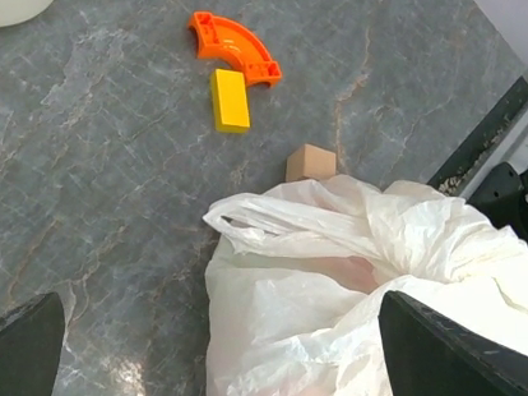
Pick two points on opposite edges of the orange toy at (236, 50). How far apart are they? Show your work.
Real size ≈ 8.7 cm
Edge pixels: (189, 23), (280, 76)
Size in pixels = √((280 - 189)² + (76 - 23)²) = 105 px
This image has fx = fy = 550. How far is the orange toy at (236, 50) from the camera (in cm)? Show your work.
Depth = focal length × real size / size in pixels = 550 × 8.7 / 105 = 45.6 cm
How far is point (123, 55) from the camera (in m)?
0.428
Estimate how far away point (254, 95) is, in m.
0.471
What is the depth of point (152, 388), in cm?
36.3
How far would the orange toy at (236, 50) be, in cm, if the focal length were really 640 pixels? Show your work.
Depth = focal length × real size / size in pixels = 640 × 8.7 / 105 = 53.0 cm
